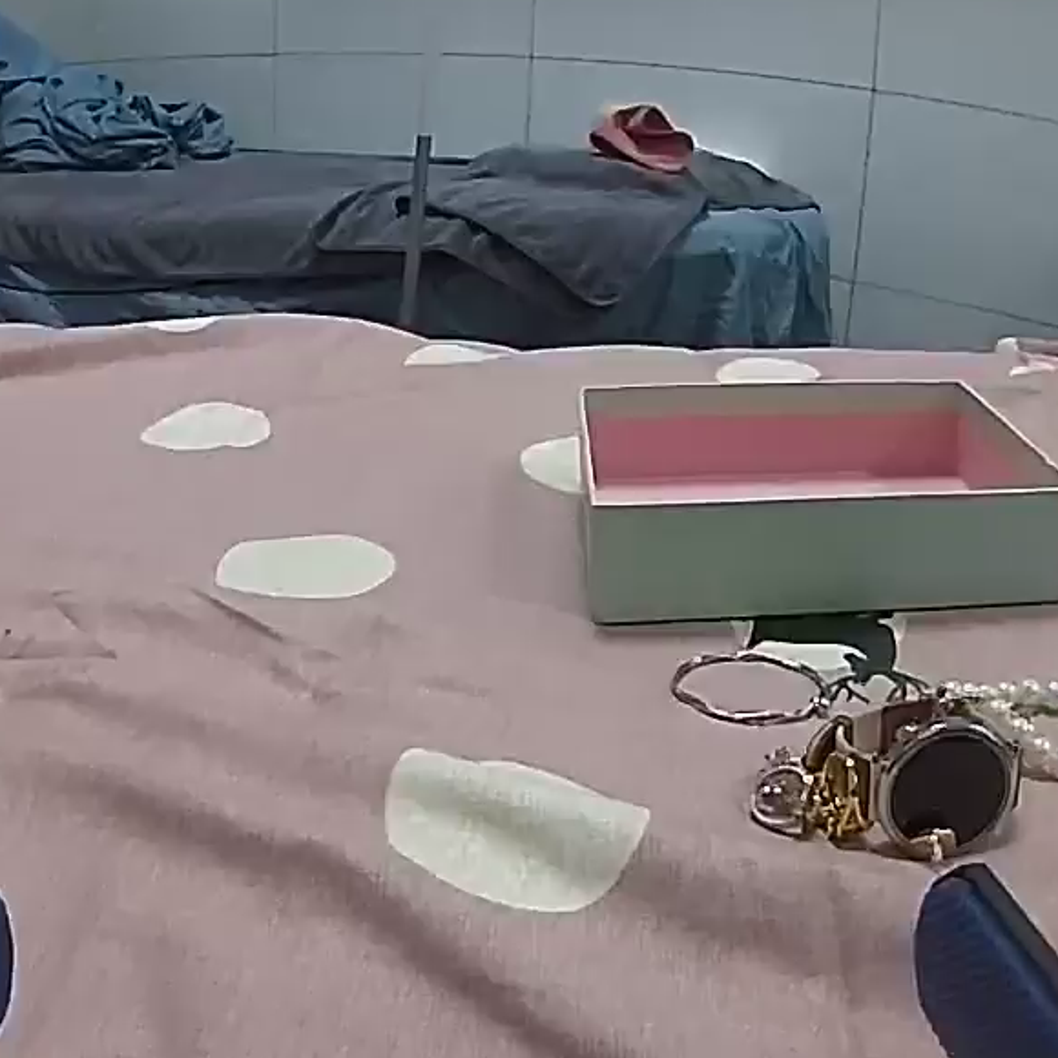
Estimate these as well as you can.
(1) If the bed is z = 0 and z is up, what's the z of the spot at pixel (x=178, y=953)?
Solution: about 0 mm
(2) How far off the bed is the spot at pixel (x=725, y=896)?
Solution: about 17 mm
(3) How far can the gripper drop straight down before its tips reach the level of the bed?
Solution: about 108 mm
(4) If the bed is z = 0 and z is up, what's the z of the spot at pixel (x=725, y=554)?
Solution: about 24 mm
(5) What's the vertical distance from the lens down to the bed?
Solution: about 194 mm
